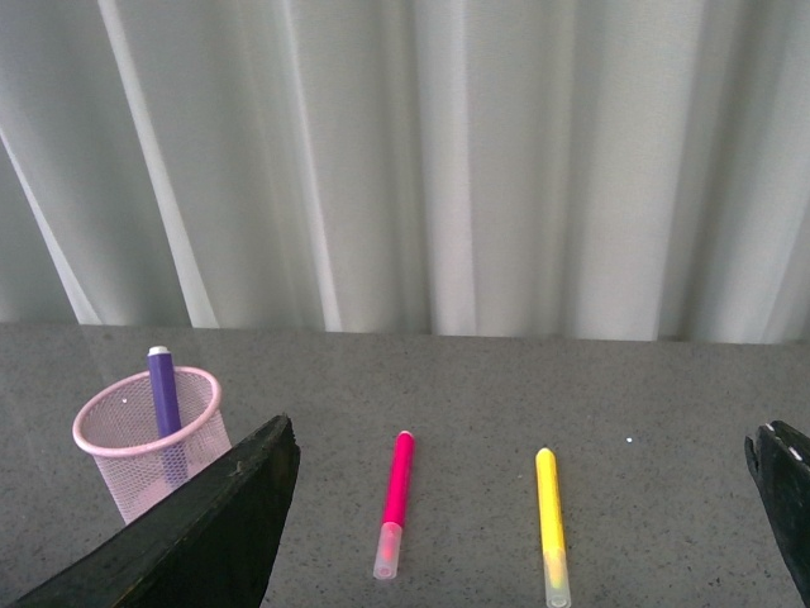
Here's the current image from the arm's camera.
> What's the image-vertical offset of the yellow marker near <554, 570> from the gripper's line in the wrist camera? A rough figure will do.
0.26 metres down
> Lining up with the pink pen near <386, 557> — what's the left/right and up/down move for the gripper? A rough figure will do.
0.06 metres to the left, 0.27 metres down
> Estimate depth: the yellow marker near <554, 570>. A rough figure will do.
about 0.37 metres
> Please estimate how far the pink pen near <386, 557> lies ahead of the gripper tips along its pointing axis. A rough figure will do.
about 0.18 metres
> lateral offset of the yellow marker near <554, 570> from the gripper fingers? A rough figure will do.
0.05 metres to the right
